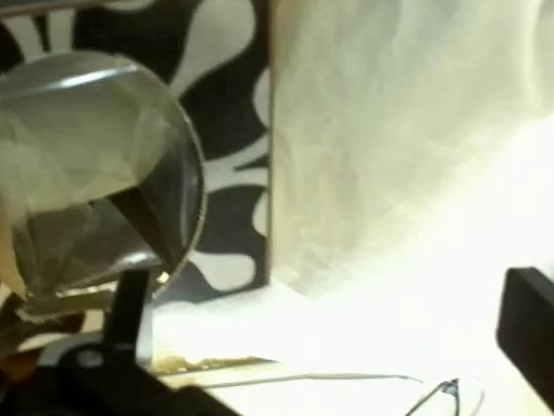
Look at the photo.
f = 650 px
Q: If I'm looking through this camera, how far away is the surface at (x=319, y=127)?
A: 30.5 centimeters.
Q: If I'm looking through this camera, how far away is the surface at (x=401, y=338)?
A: 39.1 centimeters.
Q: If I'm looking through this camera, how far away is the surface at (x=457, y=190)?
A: 29.9 centimeters.
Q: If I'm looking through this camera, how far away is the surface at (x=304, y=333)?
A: 37.0 centimeters.
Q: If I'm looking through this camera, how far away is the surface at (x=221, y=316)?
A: 36.2 centimeters.
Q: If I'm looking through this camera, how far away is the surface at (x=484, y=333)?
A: 41.2 centimeters.
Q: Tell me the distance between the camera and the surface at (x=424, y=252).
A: 31.9 centimeters.
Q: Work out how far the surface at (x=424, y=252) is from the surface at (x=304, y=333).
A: 9.0 centimeters.
